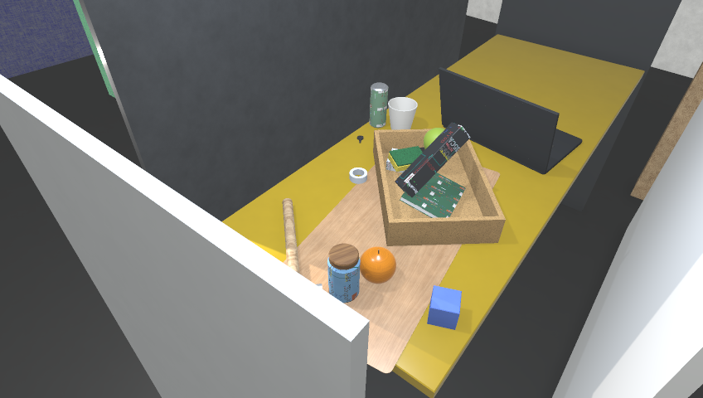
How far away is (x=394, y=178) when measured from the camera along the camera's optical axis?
119.8cm

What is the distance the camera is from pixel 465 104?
125.9cm

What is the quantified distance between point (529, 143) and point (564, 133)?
27.1 centimetres

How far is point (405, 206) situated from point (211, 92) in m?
0.568

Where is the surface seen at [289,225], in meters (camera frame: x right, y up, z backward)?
(-0.144, -0.063, -1.024)

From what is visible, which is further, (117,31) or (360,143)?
(360,143)

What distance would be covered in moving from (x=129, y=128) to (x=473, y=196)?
84.3 centimetres

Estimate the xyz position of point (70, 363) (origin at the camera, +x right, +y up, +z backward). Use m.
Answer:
(-1.012, -0.593, -1.586)

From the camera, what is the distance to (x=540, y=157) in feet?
3.891

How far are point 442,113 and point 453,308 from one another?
0.725m

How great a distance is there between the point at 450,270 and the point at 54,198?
0.745m

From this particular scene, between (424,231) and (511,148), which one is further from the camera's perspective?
(511,148)

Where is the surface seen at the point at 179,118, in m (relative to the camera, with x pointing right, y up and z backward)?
(-0.417, 0.194, -1.066)

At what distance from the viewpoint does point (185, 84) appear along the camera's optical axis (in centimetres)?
104.0

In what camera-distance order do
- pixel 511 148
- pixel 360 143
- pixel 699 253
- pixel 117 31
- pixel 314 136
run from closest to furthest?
pixel 699 253
pixel 117 31
pixel 511 148
pixel 360 143
pixel 314 136

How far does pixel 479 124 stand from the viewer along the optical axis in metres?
1.273

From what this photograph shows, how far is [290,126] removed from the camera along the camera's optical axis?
140.8 cm

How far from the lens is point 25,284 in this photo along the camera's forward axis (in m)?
1.851

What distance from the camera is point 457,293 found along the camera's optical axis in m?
0.846

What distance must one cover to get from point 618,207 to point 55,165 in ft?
7.988

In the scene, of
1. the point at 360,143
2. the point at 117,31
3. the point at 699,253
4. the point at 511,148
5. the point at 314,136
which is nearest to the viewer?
the point at 699,253

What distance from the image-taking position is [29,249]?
6.562 ft
